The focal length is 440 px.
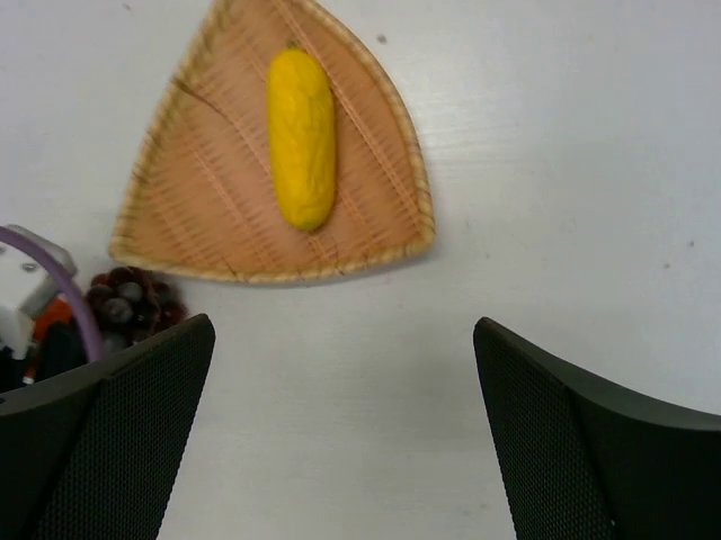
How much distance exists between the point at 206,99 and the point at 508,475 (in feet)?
1.05

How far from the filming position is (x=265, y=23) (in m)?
0.31

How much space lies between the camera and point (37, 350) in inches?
10.96

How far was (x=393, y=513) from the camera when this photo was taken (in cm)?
37.2

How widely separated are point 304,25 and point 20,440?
31.4cm

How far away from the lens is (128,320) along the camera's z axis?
32.3 centimetres

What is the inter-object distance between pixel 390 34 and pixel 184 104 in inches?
6.30

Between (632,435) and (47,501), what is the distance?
0.09 m

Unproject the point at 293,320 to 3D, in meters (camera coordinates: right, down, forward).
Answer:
(-0.055, 0.035, 0.361)

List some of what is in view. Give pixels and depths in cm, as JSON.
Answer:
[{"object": "yellow fruit", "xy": [301, 137], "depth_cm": 29.0}, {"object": "woven fruit bowl", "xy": [214, 203], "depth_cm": 33.7}]

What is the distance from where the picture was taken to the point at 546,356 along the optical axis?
109 millimetres

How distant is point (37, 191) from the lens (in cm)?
37.7

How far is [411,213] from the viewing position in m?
0.31

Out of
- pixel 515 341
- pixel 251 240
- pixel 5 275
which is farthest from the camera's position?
pixel 251 240

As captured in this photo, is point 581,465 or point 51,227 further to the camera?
point 51,227

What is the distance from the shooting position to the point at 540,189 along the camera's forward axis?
0.32 metres

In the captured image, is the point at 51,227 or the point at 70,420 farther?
the point at 51,227

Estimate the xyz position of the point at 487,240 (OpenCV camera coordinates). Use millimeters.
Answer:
(95, -28, 331)
